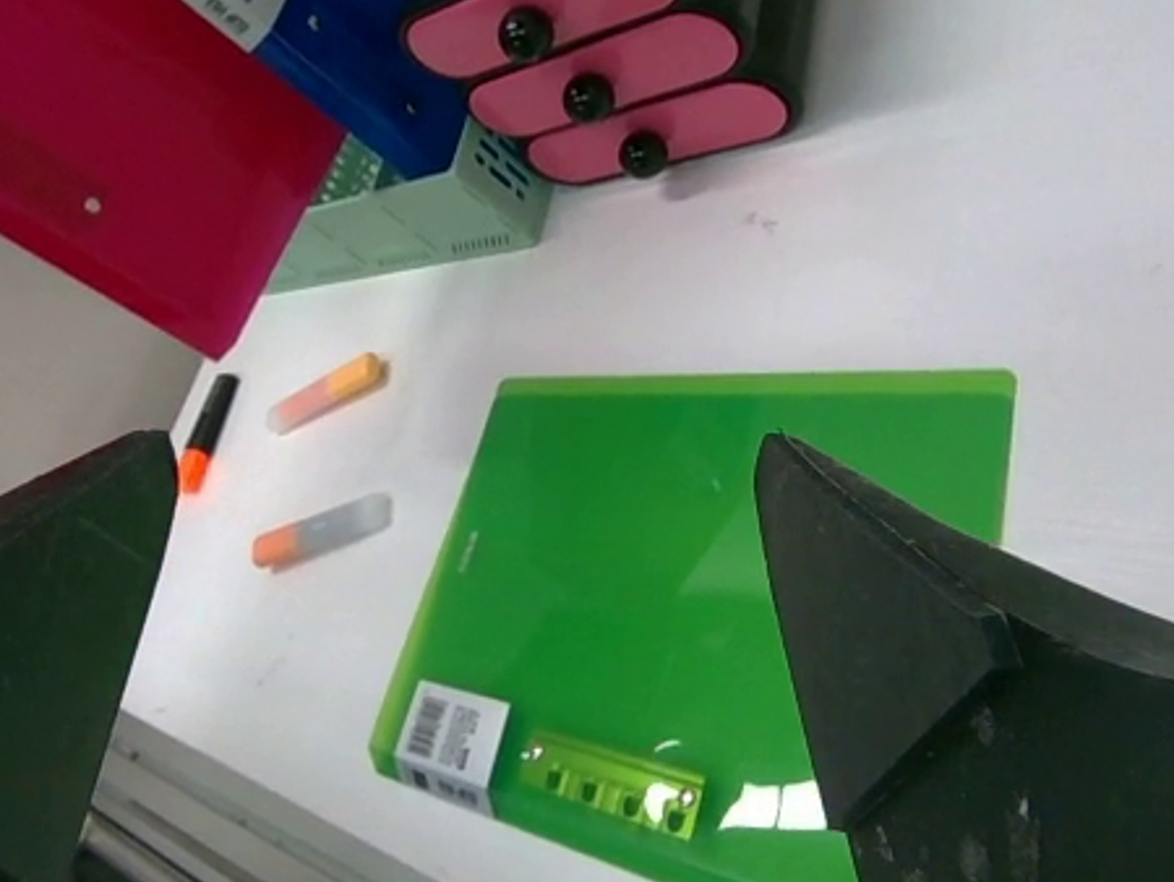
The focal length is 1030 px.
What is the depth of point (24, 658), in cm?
10.3
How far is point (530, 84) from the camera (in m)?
0.607
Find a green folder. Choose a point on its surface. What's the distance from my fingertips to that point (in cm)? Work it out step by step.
Where the fingertips would meet: pixel (459, 456), depth ≈ 14.9 cm
Green folder: pixel (590, 695), depth ≈ 50.9 cm
Ahead = object depth - fingertip depth = 50.9 - 14.9 = 36.0 cm
Right of the fingertips ≈ 5.1 cm
Down from the fingertips ≈ 16.6 cm
Distance = √(ahead² + right² + down²) = √(36.0² + 5.1² + 16.6²) = 40.0 cm
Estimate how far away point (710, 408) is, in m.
0.547
